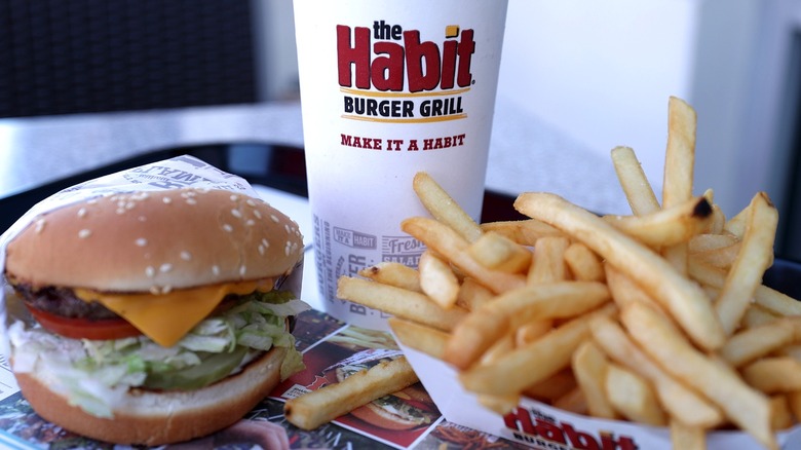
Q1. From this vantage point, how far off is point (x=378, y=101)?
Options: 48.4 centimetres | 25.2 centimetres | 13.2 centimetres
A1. 48.4 centimetres

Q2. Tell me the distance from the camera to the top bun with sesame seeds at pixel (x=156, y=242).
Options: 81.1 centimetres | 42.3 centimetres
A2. 42.3 centimetres

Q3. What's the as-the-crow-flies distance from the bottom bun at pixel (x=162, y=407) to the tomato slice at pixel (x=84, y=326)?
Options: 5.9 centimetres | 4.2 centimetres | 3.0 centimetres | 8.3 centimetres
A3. 4.2 centimetres

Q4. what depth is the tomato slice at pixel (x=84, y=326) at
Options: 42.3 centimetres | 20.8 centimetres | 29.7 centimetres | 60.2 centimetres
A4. 42.3 centimetres

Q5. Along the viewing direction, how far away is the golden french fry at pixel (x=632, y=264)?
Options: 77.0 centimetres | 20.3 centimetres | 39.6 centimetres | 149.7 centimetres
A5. 39.6 centimetres

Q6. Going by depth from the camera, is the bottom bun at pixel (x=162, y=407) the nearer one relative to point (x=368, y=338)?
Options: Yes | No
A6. Yes

